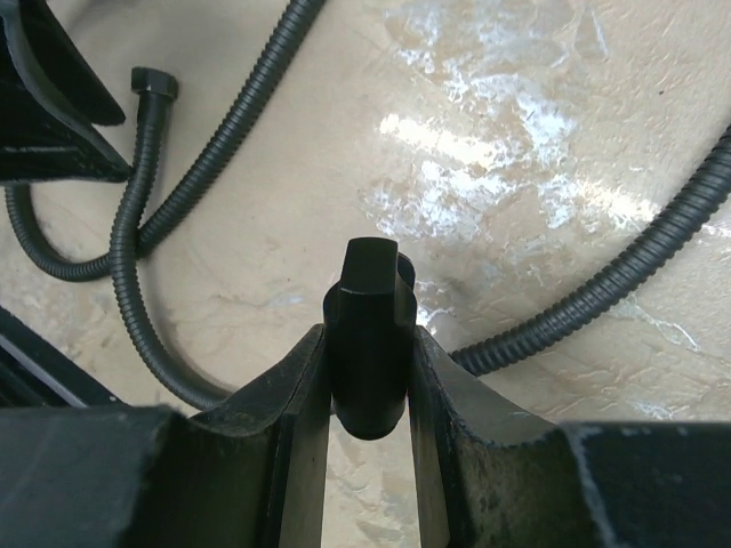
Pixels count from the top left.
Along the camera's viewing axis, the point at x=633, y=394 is 17.4 centimeters out.
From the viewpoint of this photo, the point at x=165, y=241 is 27.5 centimeters away.
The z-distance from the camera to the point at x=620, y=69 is 17.1 centimeters.
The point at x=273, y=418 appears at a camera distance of 7.4 centimeters.
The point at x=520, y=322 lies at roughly 19.1 centimeters from the camera.
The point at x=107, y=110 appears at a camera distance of 25.7 centimeters.
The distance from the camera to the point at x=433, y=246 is 20.5 centimeters.
